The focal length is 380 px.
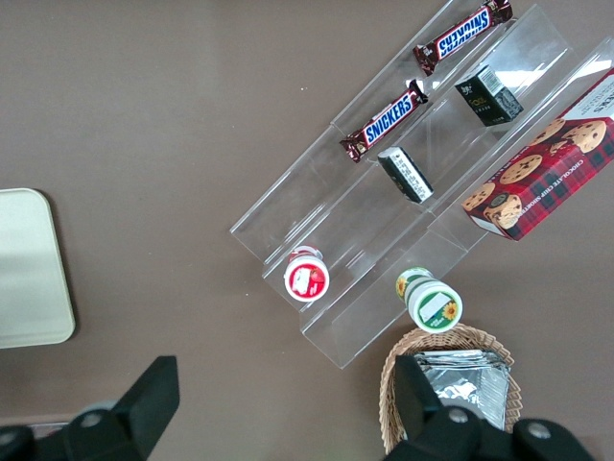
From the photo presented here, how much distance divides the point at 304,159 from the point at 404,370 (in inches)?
19.09

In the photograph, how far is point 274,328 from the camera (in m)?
0.635

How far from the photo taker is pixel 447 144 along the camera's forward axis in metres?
0.590

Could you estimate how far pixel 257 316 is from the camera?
631 millimetres

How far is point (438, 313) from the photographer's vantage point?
1.253 ft

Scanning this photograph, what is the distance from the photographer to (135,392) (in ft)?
0.375

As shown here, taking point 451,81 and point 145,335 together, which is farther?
point 145,335

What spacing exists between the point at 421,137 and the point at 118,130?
1.507ft

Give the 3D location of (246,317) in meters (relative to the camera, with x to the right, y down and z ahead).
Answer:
(-0.111, 0.149, 0.631)

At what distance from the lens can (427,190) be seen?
444mm

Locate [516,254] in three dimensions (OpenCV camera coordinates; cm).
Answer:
(33.2, 4.3, 62.3)

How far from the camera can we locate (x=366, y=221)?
609 mm

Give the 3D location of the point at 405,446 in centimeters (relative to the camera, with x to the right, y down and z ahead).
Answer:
(2.1, 5.1, 8.9)

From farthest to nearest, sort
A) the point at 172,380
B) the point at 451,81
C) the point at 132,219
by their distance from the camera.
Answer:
the point at 132,219 → the point at 451,81 → the point at 172,380

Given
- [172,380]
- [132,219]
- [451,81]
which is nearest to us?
[172,380]

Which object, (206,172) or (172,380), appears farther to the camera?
(206,172)

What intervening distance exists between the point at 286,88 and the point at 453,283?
0.409 m

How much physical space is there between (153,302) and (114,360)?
0.404 ft

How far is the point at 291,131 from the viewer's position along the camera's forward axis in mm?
585

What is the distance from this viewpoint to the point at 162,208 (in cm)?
59.8

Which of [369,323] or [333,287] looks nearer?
[369,323]

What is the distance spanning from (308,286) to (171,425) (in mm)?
430

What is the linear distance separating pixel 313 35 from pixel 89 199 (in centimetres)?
42.2
